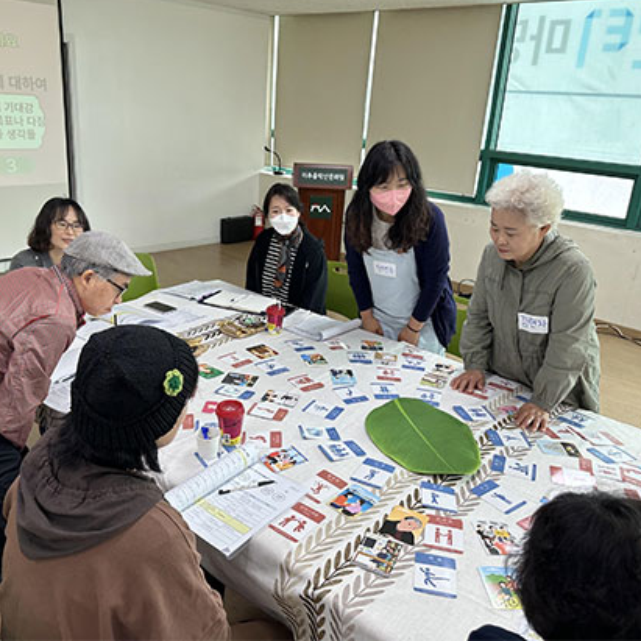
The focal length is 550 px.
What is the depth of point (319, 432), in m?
1.777
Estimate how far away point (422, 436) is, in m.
1.747
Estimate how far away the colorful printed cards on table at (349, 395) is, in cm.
202.9
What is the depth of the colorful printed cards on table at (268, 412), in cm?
188.6
